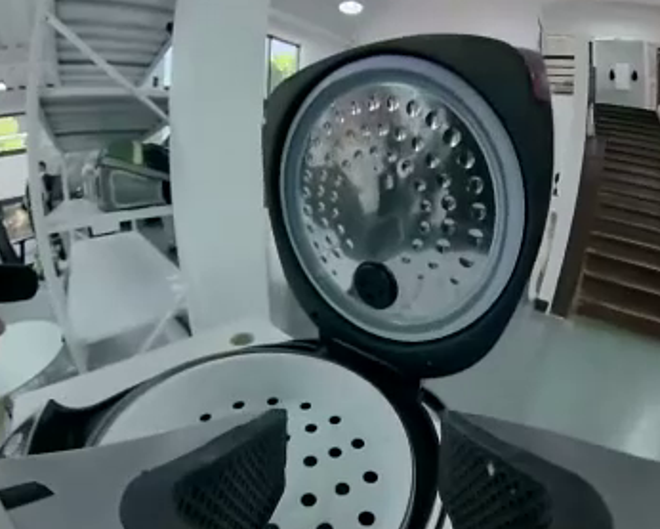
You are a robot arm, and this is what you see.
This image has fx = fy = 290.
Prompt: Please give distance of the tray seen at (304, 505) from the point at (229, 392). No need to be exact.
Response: 13 cm

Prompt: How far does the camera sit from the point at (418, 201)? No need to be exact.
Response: 20 cm

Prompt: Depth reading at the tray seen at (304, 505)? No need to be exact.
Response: 17 cm

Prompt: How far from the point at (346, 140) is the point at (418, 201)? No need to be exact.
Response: 8 cm

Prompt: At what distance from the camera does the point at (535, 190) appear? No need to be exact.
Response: 13 cm

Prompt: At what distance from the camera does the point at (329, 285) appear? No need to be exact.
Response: 30 cm

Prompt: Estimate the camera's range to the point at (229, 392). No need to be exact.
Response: 27 cm

